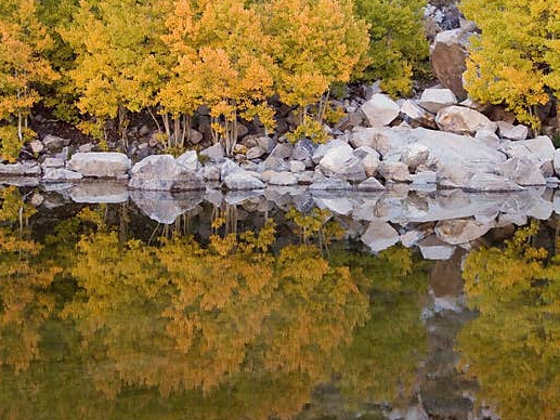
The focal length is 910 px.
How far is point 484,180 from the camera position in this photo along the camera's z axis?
34.1 metres

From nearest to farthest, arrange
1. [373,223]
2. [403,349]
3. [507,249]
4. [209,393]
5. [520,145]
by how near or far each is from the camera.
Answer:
[209,393] → [403,349] → [507,249] → [373,223] → [520,145]

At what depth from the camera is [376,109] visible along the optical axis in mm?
41415

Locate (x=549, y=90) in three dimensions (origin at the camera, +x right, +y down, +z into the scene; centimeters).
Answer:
(1233, -548, 4079)

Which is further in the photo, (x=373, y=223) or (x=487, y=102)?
(x=487, y=102)

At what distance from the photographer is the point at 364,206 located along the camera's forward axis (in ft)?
98.0

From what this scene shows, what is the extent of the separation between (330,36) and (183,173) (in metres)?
9.29

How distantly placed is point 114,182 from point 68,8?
9653 millimetres

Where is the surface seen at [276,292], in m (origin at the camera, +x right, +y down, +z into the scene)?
(-0.05, 1.41, 15.49)

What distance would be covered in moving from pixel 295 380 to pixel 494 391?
226 centimetres

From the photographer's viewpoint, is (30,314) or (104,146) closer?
(30,314)

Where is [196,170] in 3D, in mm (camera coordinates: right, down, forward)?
(-3394, -1616, 37367)

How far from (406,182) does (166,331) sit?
24.8 meters

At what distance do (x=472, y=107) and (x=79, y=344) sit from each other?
31724 millimetres

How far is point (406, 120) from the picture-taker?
1639 inches

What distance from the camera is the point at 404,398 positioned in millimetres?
9772

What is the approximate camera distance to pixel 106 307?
47.1 ft

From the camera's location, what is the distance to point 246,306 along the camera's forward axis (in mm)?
14319

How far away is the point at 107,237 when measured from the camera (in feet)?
74.2

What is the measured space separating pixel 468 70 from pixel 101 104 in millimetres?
16549

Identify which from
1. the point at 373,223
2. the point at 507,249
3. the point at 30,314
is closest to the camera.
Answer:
the point at 30,314

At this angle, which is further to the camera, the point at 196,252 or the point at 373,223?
the point at 373,223

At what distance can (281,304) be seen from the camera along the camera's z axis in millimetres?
14479
